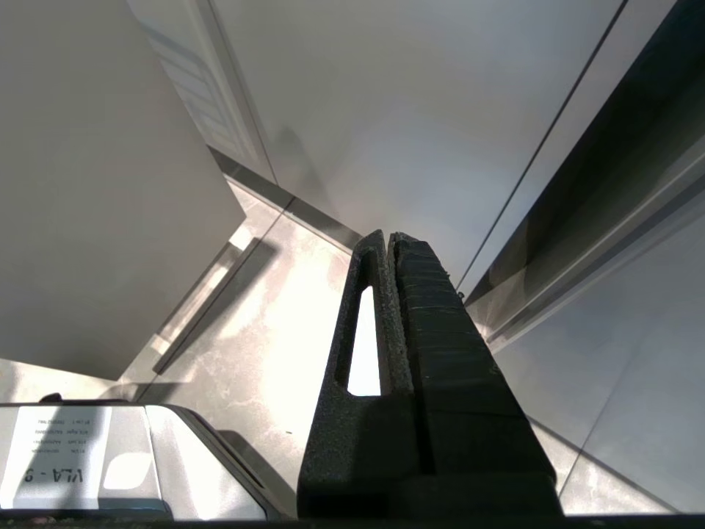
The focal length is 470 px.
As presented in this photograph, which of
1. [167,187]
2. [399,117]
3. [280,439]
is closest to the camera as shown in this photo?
[399,117]

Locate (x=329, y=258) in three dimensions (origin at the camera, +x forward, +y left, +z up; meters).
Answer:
(0.831, 0.041, 0.011)

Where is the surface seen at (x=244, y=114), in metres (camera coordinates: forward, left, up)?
(0.601, 0.138, 0.190)

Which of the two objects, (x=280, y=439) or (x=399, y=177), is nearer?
(x=399, y=177)

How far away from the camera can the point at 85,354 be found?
57.1cm

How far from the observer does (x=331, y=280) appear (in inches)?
32.17

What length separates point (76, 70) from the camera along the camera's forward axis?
35.9 centimetres

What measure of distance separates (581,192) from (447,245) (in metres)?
0.22

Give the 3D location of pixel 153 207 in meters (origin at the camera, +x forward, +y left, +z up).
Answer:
(0.534, 0.226, 0.064)

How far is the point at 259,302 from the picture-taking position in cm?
81.1

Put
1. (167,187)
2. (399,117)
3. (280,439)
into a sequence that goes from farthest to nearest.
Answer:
(280,439) > (167,187) > (399,117)

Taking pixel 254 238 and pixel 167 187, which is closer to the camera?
pixel 167 187

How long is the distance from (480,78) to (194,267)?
51.8 centimetres

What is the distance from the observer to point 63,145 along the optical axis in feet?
1.26

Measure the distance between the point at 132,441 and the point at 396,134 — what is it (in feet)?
1.33

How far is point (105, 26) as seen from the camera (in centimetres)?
36.1

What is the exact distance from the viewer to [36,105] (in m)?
0.34

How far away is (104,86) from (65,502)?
392mm

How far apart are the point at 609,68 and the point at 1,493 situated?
62.4 cm

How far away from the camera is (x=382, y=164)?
1.626ft

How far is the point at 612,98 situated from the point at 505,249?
0.23 m

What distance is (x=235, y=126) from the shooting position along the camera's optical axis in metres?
0.65

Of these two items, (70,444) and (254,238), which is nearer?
(70,444)
